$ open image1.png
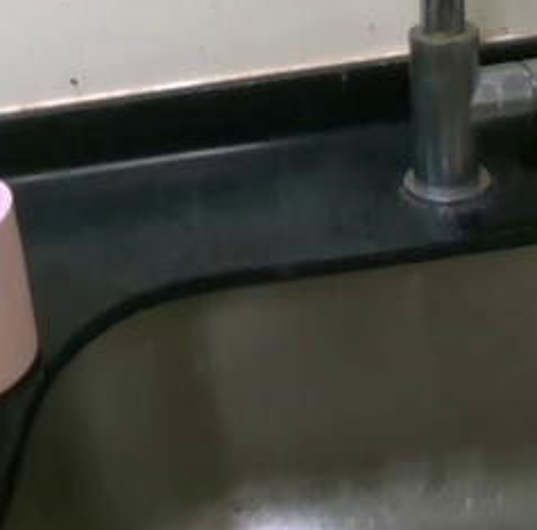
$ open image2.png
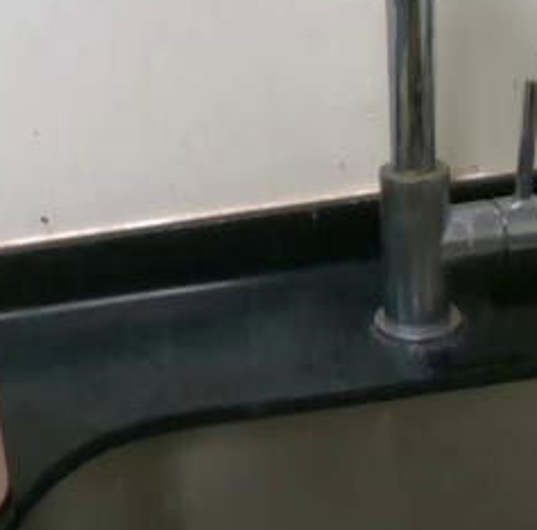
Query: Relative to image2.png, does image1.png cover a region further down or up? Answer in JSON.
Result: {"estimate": "down"}
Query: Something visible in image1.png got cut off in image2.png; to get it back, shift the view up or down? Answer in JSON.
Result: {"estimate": "down"}
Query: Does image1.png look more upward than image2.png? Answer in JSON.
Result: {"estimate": "no"}
